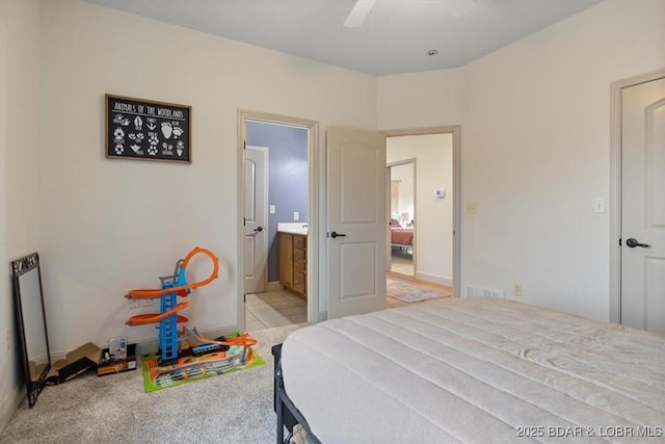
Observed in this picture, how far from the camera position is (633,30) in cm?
235

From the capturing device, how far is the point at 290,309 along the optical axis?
396cm

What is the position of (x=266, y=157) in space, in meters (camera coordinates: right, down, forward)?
(-0.93, -0.91, 4.73)

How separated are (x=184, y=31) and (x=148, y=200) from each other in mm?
1450

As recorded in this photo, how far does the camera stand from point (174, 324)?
252cm

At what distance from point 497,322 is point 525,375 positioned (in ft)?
1.77

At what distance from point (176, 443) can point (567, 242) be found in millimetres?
3073

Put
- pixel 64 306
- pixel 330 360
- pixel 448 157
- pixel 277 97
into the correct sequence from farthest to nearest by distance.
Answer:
pixel 448 157
pixel 277 97
pixel 64 306
pixel 330 360

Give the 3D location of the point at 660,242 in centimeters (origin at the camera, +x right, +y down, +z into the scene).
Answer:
(220, 14, 225)

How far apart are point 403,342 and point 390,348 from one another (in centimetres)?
9

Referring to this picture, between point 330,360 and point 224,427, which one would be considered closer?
point 330,360

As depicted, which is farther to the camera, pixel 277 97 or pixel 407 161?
pixel 407 161

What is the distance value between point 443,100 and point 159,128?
9.33 feet

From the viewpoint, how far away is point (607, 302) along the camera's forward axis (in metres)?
2.52

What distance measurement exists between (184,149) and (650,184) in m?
3.48

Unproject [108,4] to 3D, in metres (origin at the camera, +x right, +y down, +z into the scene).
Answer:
(-1.67, -1.62, 2.50)

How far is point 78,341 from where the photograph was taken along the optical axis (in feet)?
8.06

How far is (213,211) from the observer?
2.95 meters

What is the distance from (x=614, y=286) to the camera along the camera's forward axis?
2467 mm

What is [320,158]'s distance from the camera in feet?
11.5

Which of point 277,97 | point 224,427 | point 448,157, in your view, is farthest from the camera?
point 448,157

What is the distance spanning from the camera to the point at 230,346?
274 centimetres

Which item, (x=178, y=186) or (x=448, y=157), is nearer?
(x=178, y=186)
